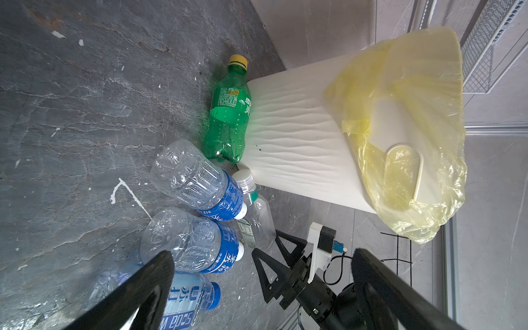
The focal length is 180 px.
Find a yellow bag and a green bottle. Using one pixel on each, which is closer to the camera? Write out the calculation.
Yellow bag: pixel (407, 70), depth ≈ 20.0 cm
Green bottle: pixel (224, 143), depth ≈ 26.6 cm
Compare the depths: 20.0 < 26.6
Closer to the camera: yellow bag
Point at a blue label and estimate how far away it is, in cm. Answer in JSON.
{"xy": [222, 212], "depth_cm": 25.6}
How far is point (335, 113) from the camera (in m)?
0.23
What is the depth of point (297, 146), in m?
0.27
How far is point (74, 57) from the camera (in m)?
0.16
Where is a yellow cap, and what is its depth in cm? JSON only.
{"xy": [237, 60], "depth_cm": 29.6}
